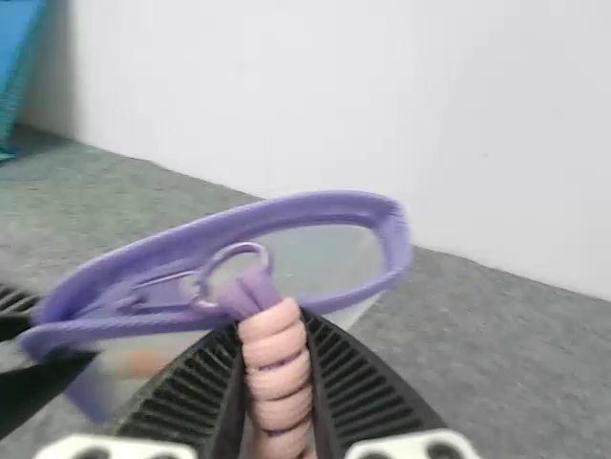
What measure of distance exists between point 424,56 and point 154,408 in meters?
0.434

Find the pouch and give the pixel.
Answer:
(306, 245)

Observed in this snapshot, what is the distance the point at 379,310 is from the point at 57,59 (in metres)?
0.500

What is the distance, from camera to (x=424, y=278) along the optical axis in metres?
0.479

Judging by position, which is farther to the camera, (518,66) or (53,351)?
(518,66)

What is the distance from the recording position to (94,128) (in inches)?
22.80

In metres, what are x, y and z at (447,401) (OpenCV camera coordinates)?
(0.106, 0.137, 0.347)

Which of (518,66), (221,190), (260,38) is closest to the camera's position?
(518,66)

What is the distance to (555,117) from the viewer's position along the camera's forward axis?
0.432 metres

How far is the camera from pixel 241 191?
0.564m

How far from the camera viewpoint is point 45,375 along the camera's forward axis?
0.134 meters

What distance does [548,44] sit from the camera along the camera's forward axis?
0.406m

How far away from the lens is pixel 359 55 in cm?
45.3

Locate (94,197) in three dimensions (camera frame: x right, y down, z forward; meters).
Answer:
(-0.248, -0.037, 0.488)

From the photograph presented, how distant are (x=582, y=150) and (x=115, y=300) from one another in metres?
0.466

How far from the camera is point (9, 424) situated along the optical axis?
0.406 ft

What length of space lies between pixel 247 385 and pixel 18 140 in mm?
609

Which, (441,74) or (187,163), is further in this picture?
(187,163)

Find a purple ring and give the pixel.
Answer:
(229,272)
